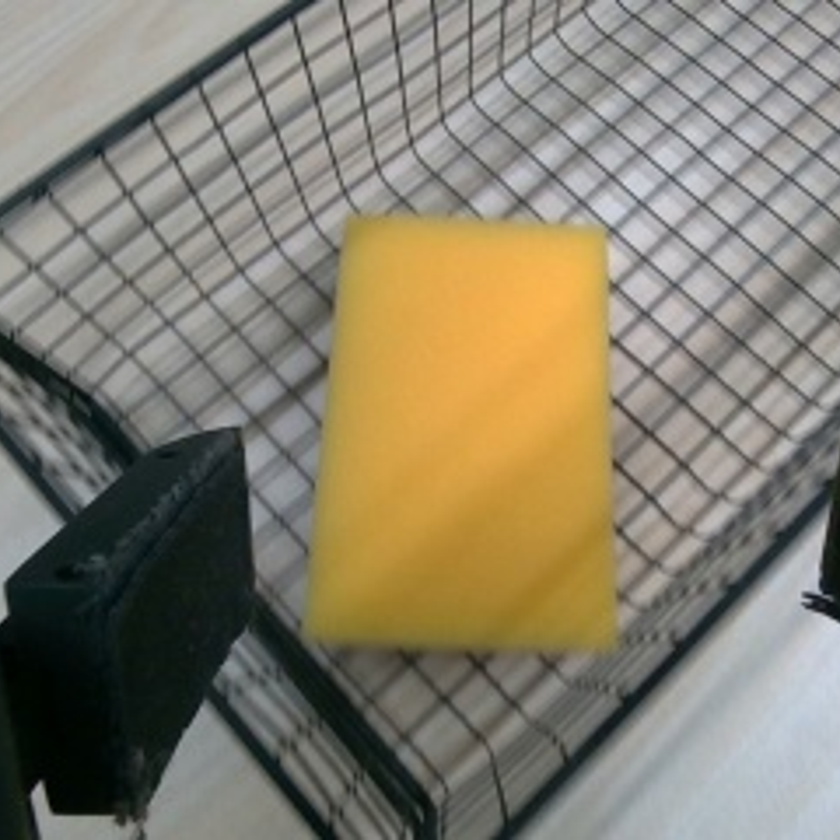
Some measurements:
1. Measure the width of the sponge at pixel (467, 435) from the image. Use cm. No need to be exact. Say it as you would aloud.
Seven centimetres
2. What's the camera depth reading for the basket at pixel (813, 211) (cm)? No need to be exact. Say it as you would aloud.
Twenty-three centimetres
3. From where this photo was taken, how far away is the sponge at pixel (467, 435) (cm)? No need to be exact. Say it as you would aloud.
Eighteen centimetres
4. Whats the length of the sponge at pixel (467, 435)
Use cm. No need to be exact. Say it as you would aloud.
Eleven centimetres
